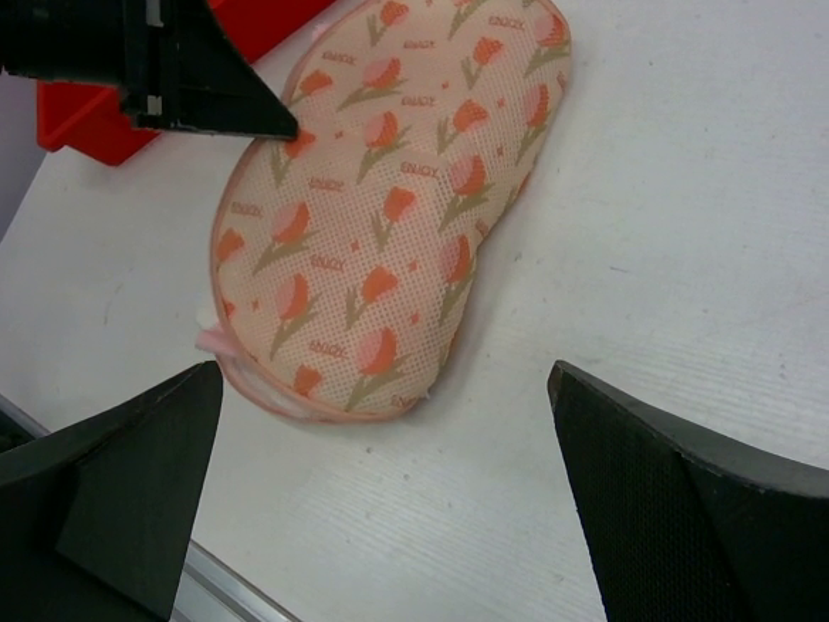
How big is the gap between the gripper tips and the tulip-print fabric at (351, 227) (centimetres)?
20.6

